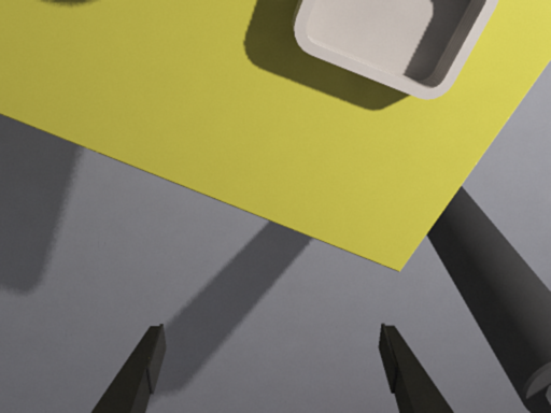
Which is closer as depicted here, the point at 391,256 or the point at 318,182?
the point at 318,182

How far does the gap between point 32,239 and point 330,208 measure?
1143 millimetres

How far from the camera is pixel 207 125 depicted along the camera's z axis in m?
0.356

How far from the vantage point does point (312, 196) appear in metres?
0.386

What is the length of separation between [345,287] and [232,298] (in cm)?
32.9

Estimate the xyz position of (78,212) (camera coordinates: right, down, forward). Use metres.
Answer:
(-0.515, 0.015, 1.259)

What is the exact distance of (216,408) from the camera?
1618 mm

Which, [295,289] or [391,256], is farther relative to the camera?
[295,289]

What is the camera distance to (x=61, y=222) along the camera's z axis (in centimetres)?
127.1

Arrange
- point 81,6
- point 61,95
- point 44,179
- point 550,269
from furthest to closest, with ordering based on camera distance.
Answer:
point 550,269, point 44,179, point 61,95, point 81,6

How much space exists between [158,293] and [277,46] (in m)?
1.165

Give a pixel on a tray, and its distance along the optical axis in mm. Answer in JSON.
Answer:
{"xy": [394, 39], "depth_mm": 327}

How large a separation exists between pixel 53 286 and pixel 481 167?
47.53 inches

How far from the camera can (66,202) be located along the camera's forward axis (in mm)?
1245

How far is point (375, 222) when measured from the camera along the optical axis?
0.398m

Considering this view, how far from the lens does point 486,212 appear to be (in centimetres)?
128.5

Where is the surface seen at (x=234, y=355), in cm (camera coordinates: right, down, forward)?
(-12.9, 46.6, 150.7)

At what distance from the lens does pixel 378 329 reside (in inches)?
57.89
